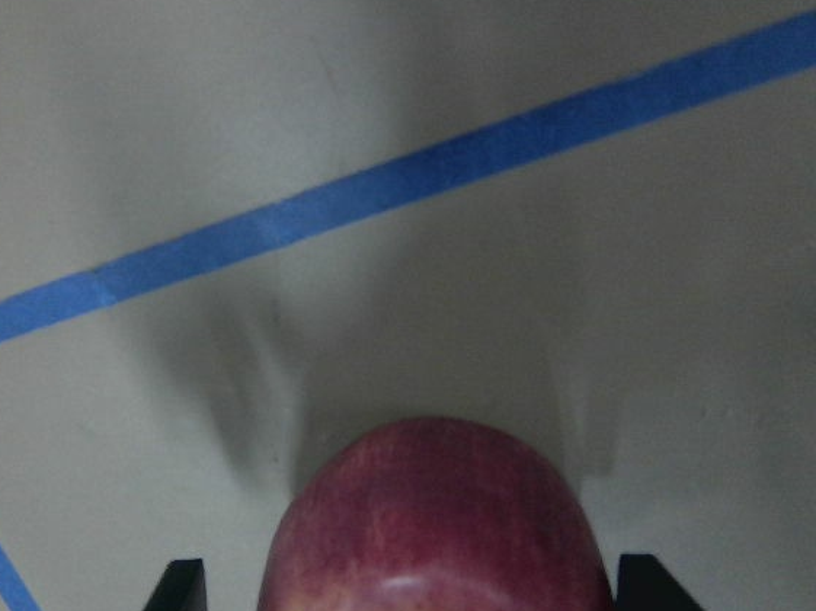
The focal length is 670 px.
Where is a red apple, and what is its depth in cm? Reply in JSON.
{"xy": [435, 553], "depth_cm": 12.7}
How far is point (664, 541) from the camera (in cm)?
16.7
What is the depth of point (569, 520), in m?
0.143
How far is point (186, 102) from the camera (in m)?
0.141
